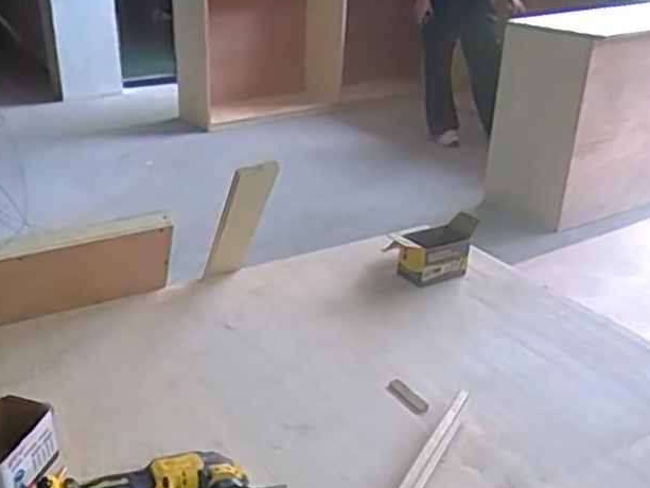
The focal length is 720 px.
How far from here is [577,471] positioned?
1.038 m

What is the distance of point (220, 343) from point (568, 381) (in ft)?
1.995

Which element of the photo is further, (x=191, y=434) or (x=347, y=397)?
(x=347, y=397)

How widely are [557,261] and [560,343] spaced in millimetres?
1353

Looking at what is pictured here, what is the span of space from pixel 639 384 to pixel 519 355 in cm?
19.4

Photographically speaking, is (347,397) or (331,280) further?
(331,280)

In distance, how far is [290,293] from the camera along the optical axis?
1.491 metres

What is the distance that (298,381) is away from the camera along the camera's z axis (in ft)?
4.031

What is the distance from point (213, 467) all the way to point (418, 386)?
40.9cm

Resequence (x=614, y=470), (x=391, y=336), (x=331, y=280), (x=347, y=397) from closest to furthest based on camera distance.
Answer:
(x=614, y=470), (x=347, y=397), (x=391, y=336), (x=331, y=280)

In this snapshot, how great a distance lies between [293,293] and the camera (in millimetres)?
1491

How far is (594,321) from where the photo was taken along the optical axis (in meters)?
1.438

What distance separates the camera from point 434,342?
1.345 meters

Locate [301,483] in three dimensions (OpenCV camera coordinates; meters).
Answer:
(-0.034, 0.334, 0.991)

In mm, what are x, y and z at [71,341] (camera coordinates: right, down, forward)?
(-462, 178, 1264)

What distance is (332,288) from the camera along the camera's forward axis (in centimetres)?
151.7

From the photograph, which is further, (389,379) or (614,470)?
(389,379)

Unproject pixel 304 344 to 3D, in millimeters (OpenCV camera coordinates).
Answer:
(-39, 188, 1332)

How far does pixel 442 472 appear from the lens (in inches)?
40.73

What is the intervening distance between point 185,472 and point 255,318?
507 mm

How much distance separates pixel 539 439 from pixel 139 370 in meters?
0.642

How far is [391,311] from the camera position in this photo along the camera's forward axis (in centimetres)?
144.5

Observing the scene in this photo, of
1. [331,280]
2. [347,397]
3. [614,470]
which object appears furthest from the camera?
[331,280]
